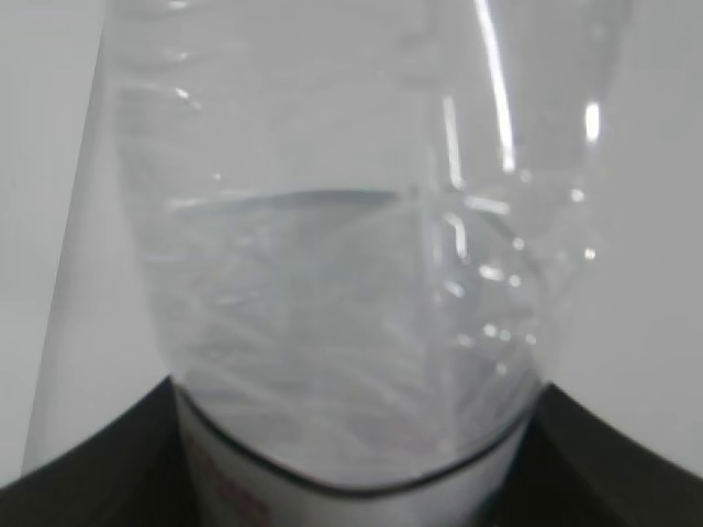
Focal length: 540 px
pixel (673, 17) camera depth: 0.312 meters
3D dist pixel (665, 293) to pixel (626, 136): 0.092 meters
camera-to-pixel (626, 136) distance: 0.313 meters
pixel (665, 293) depth from viewpoint: 0.293 meters
depth reading for pixel (657, 68): 0.314 meters
pixel (657, 68) ↔ pixel (673, 17) distance: 0.030 meters
